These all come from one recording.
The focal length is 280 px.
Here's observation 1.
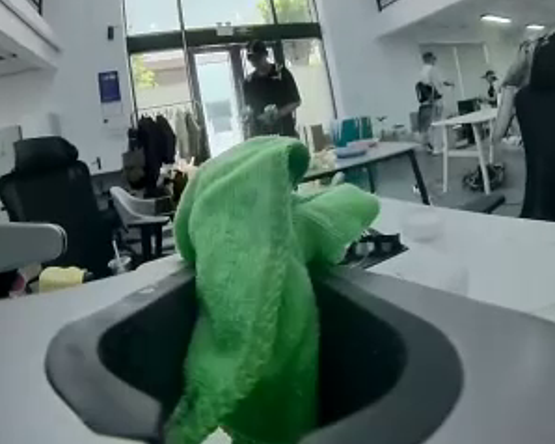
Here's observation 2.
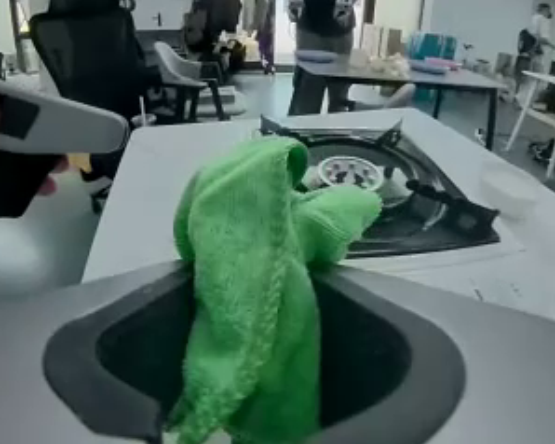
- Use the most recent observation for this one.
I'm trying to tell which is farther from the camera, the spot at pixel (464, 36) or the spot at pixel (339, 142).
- The spot at pixel (464, 36) lies farther out.
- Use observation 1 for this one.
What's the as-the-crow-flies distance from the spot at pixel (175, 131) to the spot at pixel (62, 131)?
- roughly 5.4 feet
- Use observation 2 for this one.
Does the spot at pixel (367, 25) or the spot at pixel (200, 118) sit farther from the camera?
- The spot at pixel (367, 25) is further.
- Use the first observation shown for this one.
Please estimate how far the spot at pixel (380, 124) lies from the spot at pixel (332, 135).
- Roughly 4.0 feet.
